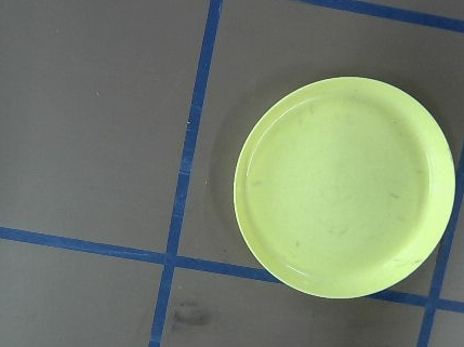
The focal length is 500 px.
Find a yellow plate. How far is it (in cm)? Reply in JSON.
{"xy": [344, 173], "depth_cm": 42.1}
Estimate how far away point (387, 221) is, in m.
0.425
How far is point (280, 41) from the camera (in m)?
0.411
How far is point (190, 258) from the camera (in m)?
0.431
